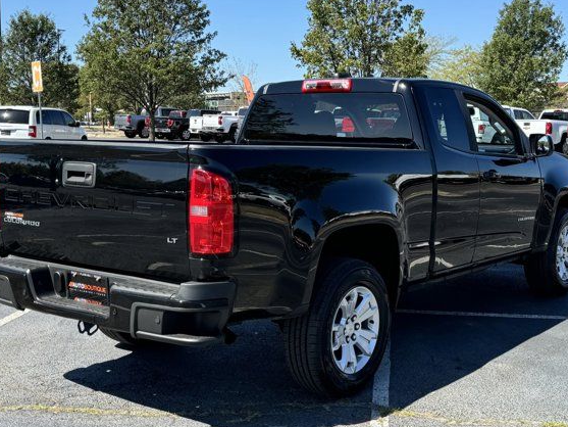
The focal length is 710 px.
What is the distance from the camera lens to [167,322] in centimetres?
338

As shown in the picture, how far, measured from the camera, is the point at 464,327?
18.7ft

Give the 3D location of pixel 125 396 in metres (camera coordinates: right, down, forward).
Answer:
(-0.94, 1.09, 4.22)

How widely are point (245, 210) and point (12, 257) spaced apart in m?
1.59

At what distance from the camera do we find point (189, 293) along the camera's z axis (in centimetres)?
334

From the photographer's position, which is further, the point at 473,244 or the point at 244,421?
the point at 473,244

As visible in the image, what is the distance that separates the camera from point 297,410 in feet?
13.2

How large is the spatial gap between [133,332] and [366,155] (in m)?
1.71

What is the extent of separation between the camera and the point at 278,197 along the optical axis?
11.9 ft

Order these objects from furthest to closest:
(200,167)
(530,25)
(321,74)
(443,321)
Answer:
1. (530,25)
2. (321,74)
3. (443,321)
4. (200,167)

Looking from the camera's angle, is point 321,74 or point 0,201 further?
point 321,74

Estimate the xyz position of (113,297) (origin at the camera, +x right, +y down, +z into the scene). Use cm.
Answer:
(-85, 42, 356)

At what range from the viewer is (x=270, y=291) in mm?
3628

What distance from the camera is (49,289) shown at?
12.8 feet

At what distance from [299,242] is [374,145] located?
1520 mm

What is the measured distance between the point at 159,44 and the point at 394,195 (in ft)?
94.9

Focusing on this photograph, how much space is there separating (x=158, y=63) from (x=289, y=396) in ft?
96.2

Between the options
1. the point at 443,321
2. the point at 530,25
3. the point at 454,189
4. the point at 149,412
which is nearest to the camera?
the point at 149,412

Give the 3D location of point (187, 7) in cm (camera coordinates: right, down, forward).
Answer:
(-441, -936, 3235)

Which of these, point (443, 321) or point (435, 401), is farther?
point (443, 321)

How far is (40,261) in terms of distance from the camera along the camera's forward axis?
4.04 m

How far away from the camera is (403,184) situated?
445 centimetres

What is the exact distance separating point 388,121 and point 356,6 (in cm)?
2751
